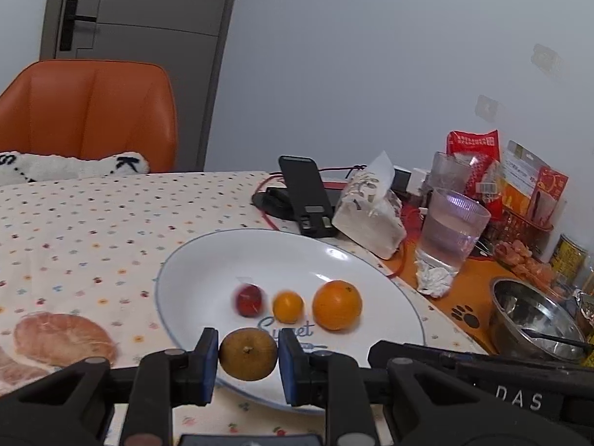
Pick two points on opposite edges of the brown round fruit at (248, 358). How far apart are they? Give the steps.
Real span ≈ 2.2 cm
Endpoints: (248, 327), (248, 381)
Span in the image = 381 − 327 = 54 px
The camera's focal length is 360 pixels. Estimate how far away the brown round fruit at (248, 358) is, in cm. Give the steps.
Distance = focal length × real span / span in the image = 360 × 2.2 / 54 = 14.7 cm
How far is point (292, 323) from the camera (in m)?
0.28
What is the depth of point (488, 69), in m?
0.64
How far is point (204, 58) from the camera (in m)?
1.60
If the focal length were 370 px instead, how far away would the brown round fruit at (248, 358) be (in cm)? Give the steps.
Distance = focal length × real span / span in the image = 370 × 2.2 / 54 = 15.1 cm
